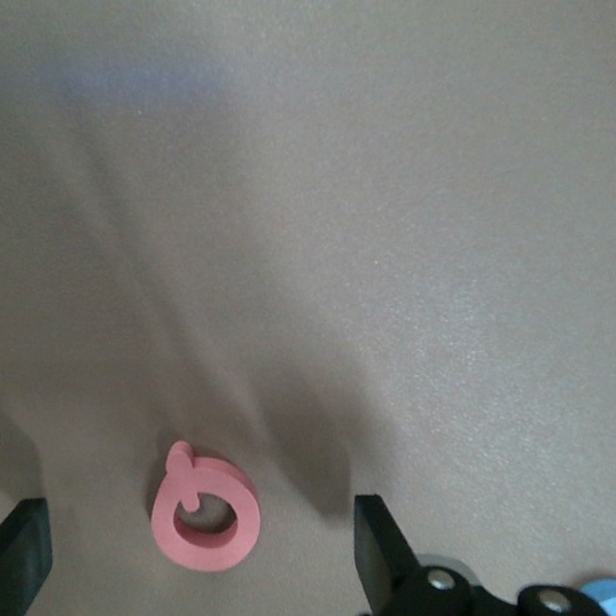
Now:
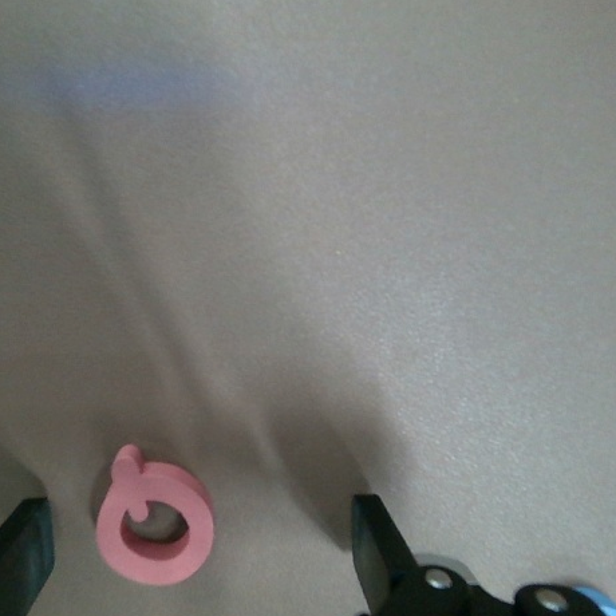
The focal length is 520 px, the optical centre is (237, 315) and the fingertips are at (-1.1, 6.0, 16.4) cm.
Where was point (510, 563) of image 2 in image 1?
[542, 555]
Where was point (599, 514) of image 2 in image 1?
out of view
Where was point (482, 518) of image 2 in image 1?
[513, 512]
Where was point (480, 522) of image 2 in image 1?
[510, 515]
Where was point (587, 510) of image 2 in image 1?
[615, 505]
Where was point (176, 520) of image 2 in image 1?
[224, 511]
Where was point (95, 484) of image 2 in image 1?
[150, 477]
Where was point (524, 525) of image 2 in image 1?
[554, 519]
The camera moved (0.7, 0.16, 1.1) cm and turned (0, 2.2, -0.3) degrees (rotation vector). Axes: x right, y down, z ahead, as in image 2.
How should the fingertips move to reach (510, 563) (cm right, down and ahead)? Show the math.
Match in image 1: (542, 555)
Lens distortion: small, but the shift is too small to rely on once the turn is undone
Depth by eye ~ 14.8 cm
Right of the camera = (x - centre x) * depth / focal length = (510 - 237) * 14.8 / 520 = 7.8 cm
Down from the camera = (y - centre y) * depth / focal length = (563 - 315) * 14.8 / 520 = 7.1 cm
Offset = (right, down, depth) - fingertips = (7.8, 7.1, 14.8) - (-1.1, 6.0, 16.4) = (8.9, 1.1, -1.6) cm
Between the fingers? no
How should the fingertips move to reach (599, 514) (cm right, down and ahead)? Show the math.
Match in image 1: out of view, so can't triangulate
Depth by eye ~ 14.6 cm
Right of the camera ~ 10.3 cm
Down from the camera ~ 5.7 cm
Offset = (right, down, depth) - fingertips = (10.3, 5.7, 14.6) - (-1.1, 6.0, 16.4) = (11.4, -0.3, -1.8) cm
Between the fingers? no
